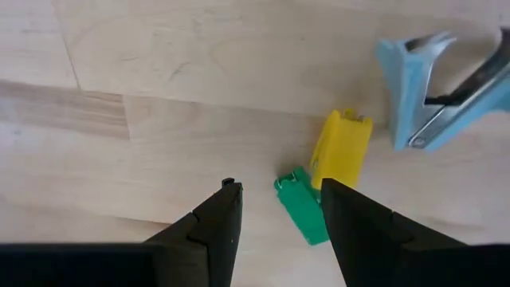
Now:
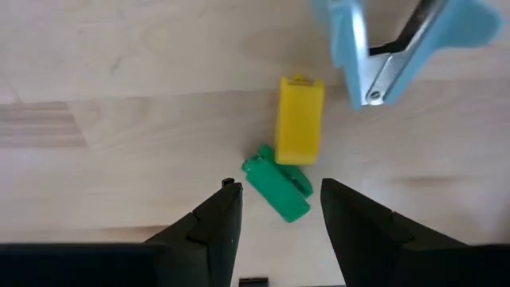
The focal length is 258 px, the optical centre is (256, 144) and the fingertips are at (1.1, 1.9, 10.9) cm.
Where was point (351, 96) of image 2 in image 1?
[396, 138]
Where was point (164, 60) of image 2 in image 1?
[226, 73]
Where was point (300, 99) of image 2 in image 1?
[348, 132]
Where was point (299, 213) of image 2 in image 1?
[322, 237]
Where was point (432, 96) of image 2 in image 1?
[469, 149]
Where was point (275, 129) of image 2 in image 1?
[314, 155]
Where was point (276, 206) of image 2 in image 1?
[302, 227]
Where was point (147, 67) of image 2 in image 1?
[207, 77]
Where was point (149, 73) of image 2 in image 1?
[208, 83]
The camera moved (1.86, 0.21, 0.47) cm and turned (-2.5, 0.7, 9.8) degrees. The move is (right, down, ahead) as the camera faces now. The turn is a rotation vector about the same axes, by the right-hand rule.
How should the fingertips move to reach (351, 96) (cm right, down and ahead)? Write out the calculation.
Match in image 1: (396, 138)
Lens distortion: small
Corrected for the turn = (396, 138) rotated by (2.5, -0.7, -9.8) degrees = (388, 103)
Parallax in x = 388 − 351 = 37 px
Pixels from centre = 388 − 256 = 132 px
Depth = (focal length × move right − pixels from centre × move ahead) / parallax = (258 × 1.86 − 132 × 0.47) / 37 = (479.88 − 62.04) / 37 = 417.84 / 37 = 11.3 cm
Right of the camera = (x − centre x) × depth / focal length = (351 − 256) × 11.3 / 258 = 4.2 cm
Down from the camera = (y − centre y) × depth / focal length = (96 − 144) × 11.3 / 258 = -2.1 cm
From the fingertips = (right, down, depth) − fingertips = (4.2, -2.1, 11.3) − (1.1, 1.9, 10.9) = (3.1, -4.0, 0.4) cm
Would the fingertips close on that exact spot? no
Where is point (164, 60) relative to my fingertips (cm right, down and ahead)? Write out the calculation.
Match in image 1: (226, 73)
Lens distortion: small
Corrected for the turn = (226, 73) rotated by (2.5, -0.7, -9.8) degrees = (210, 67)
Parallax in x = 210 − 164 = 46 px
Pixels from centre = 210 − 256 = -46 px
Depth = (focal length × move right − pixels from centre × move ahead) / parallax = (258 × 1.86 − (-46) × 0.47) / 46 = (479.88 − (-21.62)) / 46 = 501.5 / 46 = 10.9 cm
Right of the camera = (x − centre x) × depth / focal length = (164 − 256) × 10.9 / 258 = -3.9 cm
Down from the camera = (y − centre y) × depth / focal length = (60 − 144) × 10.9 / 258 = -3.5 cm
From the fingertips = (right, down, depth) − fingertips = (-3.9, -3.5, 10.9) − (1.1, 1.9, 10.9) = (-5.0, -5.4, 0.0) cm
Would the fingertips close on that exact spot? no
